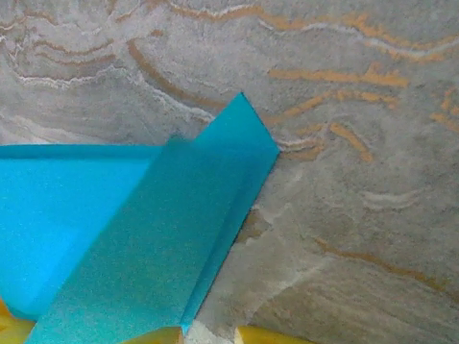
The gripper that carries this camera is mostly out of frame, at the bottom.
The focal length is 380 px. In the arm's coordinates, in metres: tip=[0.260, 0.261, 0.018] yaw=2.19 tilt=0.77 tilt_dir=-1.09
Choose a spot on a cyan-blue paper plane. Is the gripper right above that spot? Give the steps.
Cyan-blue paper plane: at (109, 267)
Spot straight below the gripper: (225, 333)
Error right in the picture: about -0.019 m
Error up in the picture: about 0.021 m
Picture right, in the arm's axes = (cos(yaw), sin(yaw)) = (cos(2.19), sin(2.19)) = (-0.580, 0.814)
Picture up, in the arm's axes = (-sin(yaw), cos(yaw)) = (-0.814, -0.580)
Move = error right * picture right + error up * picture up = -0.019 * (-0.580, 0.814) + 0.021 * (-0.814, -0.580) = (-0.006, -0.028) m
New position = tip + move = (0.260, 0.261) + (-0.006, -0.028) = (0.254, 0.233) m
Distance to move = sqrt((-0.006)^2 + (-0.028)^2) = 0.029 m
Lined up (within 0.02 m)? 0.029 >= 0.02, so no
